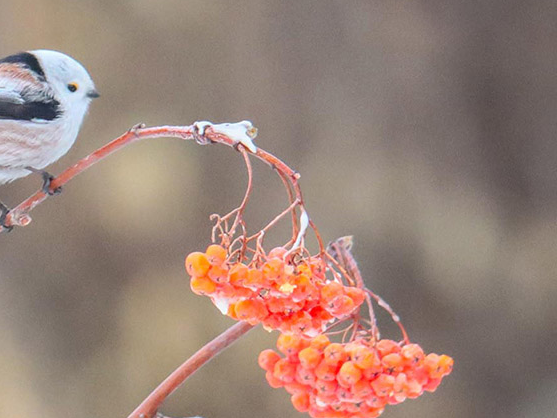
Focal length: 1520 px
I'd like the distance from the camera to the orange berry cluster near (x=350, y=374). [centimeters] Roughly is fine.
56 cm

